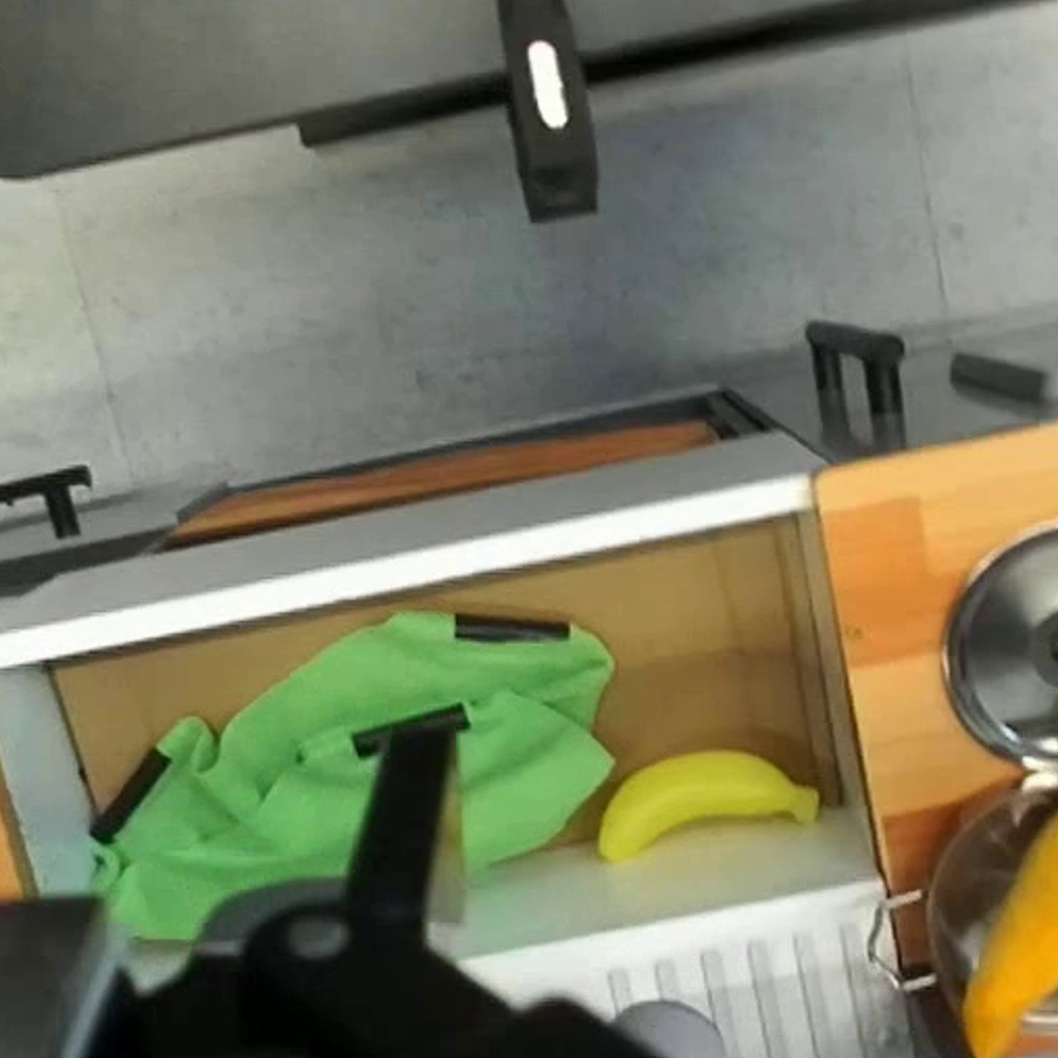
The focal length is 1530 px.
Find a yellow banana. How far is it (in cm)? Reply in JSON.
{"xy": [700, 786], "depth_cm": 67.1}
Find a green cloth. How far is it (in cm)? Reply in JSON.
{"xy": [248, 817], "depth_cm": 66.8}
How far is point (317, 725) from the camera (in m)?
0.662
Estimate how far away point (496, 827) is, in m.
0.642
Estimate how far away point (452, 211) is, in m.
1.119
